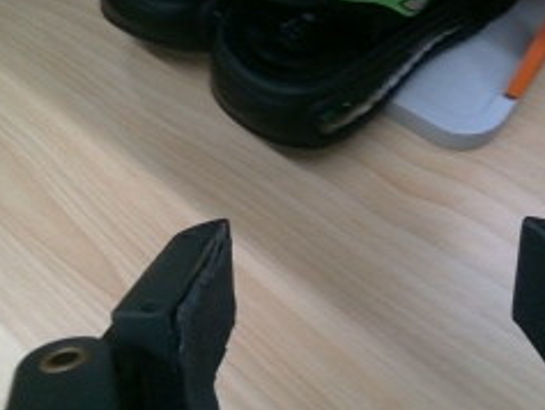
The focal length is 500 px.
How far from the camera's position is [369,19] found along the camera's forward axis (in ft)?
0.60

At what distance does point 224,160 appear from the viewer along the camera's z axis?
229 millimetres

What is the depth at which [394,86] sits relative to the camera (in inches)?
8.77

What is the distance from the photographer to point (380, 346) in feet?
0.61

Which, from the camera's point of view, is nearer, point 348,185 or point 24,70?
point 348,185

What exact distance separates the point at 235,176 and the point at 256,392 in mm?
92

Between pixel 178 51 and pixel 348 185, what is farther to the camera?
pixel 178 51

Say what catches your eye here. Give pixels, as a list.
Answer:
- sandal (329, 10)

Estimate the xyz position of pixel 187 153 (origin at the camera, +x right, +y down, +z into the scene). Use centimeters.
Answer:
(-3.7, -2.3, 23.3)

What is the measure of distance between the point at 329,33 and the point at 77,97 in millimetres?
131

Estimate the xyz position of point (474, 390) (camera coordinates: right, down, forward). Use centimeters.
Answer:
(7.5, 6.8, 17.5)

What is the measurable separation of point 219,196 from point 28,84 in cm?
11.8

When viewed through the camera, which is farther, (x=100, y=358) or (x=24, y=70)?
(x=24, y=70)

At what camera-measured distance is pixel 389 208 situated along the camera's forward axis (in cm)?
20.9

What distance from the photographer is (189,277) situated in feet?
0.27

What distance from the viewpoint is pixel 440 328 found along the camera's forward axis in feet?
0.61

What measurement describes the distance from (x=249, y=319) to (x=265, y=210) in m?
0.05

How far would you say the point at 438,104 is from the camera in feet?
0.71
